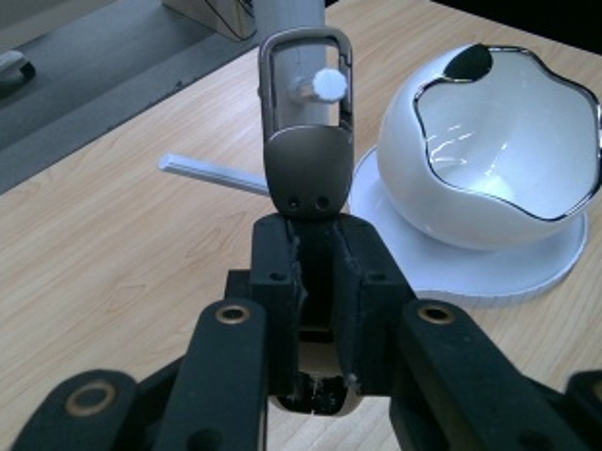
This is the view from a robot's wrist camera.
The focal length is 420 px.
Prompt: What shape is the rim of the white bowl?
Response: The bowl's rim is wavy and curved.

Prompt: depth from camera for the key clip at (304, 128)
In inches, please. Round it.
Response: about 4 inches

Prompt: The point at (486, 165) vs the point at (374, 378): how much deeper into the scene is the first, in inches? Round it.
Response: about 10 inches

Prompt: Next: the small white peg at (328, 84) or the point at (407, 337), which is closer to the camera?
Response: the point at (407, 337)

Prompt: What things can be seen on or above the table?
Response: There is a white bowl with a silver rim, a round white base, a metal clip, a grey post with a small white peg, a thin white strip and a black gripper.

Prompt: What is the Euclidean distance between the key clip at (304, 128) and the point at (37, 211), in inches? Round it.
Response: about 14 inches

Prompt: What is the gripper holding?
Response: The gripper is holding a grey metal clip between its jaws.

